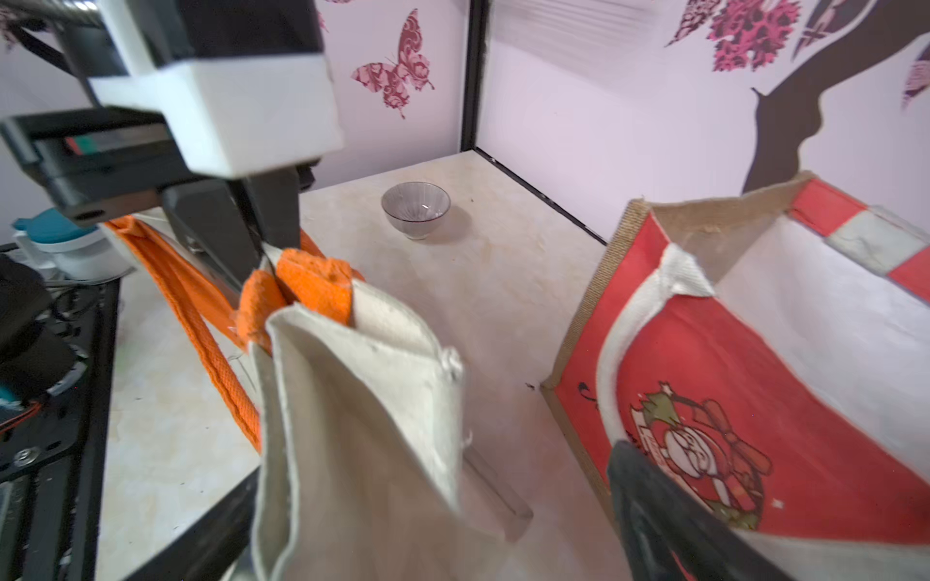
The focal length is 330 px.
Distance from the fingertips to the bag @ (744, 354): 0.176 m.
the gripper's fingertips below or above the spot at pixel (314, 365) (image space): Below.
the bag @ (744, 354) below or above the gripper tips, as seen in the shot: Above.
